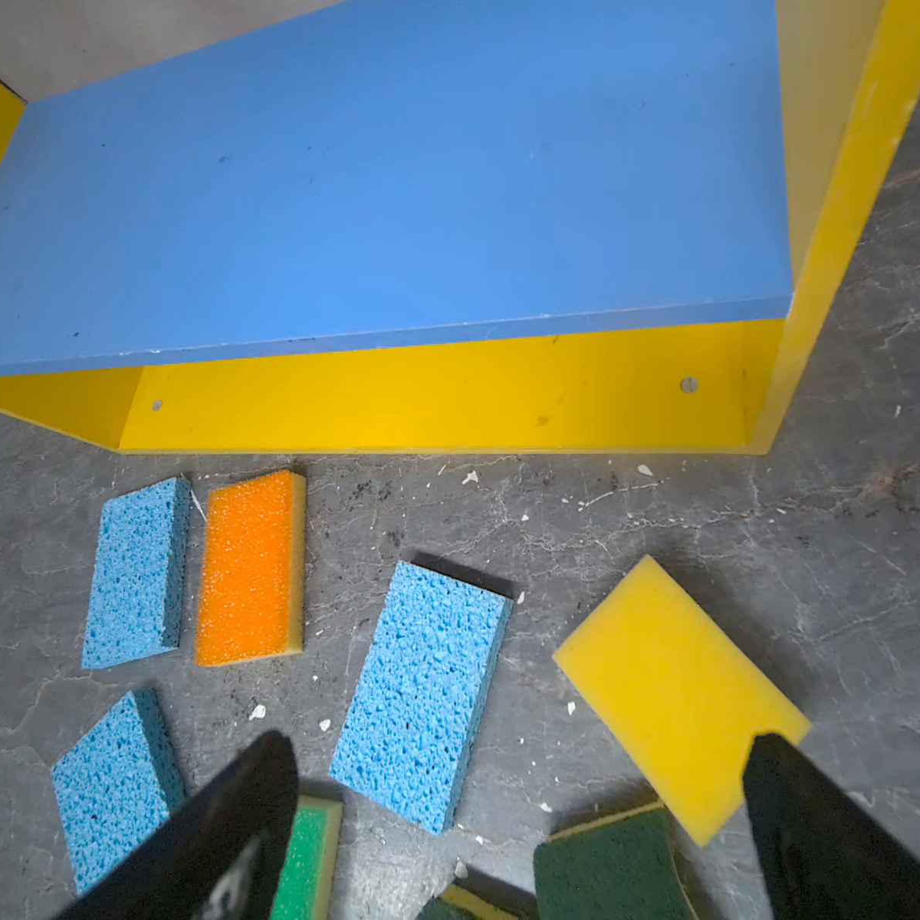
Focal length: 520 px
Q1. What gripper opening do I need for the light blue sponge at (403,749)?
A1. That'd be about 7.6cm.

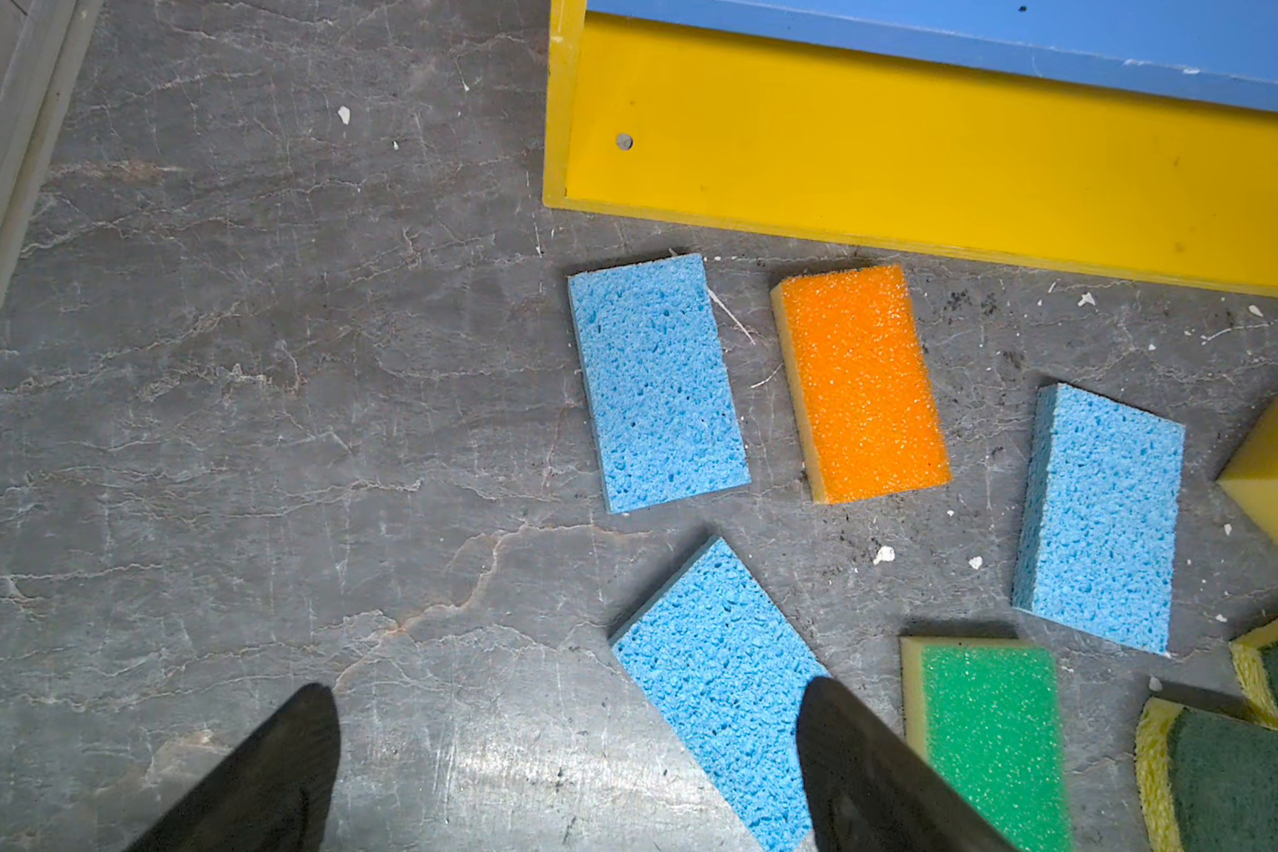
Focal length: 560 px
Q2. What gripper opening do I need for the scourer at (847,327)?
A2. That'd be about 7.4cm.

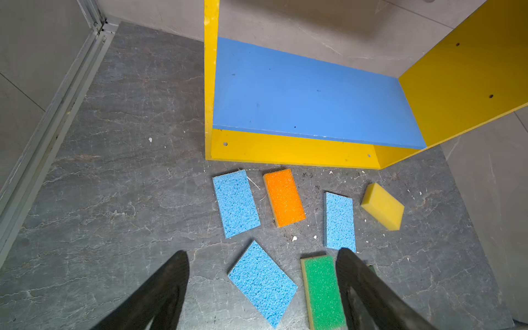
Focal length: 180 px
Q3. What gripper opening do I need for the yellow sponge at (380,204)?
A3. That'd be about 7.5cm.

